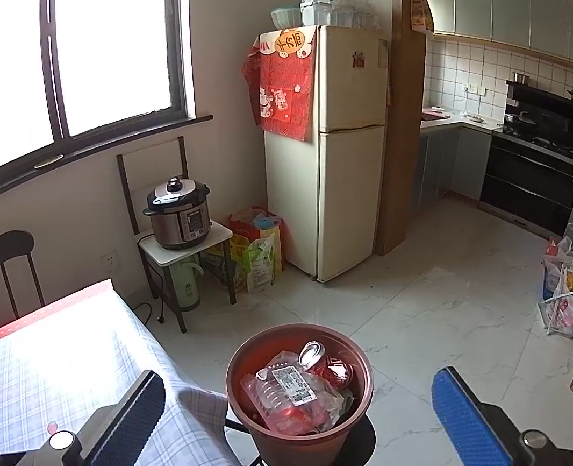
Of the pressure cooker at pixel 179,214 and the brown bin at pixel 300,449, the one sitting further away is the pressure cooker.
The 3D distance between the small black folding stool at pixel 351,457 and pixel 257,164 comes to 1.7 meters.
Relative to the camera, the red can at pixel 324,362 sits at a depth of 0.6 meters.
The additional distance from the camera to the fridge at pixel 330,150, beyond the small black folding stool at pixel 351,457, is 0.9 meters.
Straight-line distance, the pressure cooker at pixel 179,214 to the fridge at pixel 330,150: 0.7 meters.
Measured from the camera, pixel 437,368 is 1.3 meters away.
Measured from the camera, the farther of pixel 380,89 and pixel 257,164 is pixel 257,164.
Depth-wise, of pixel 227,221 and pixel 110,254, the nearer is pixel 110,254.
